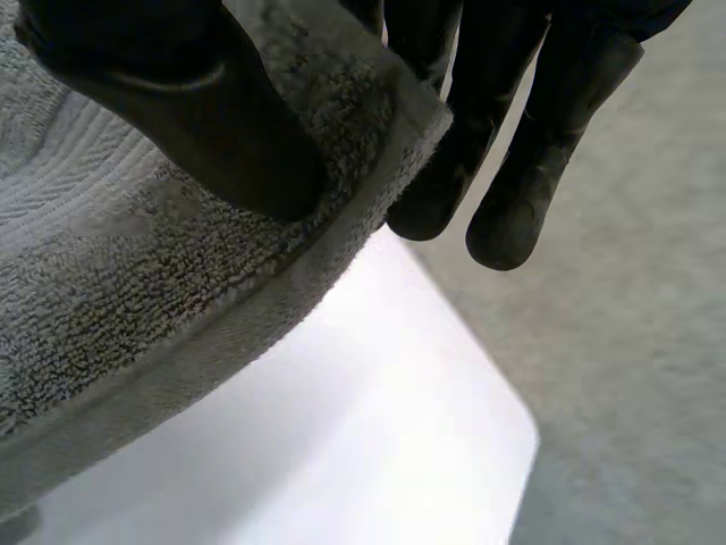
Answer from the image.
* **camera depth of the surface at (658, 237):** 22.7 inches
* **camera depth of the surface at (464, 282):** 28.7 inches
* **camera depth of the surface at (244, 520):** 14.4 inches
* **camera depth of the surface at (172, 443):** 14.3 inches
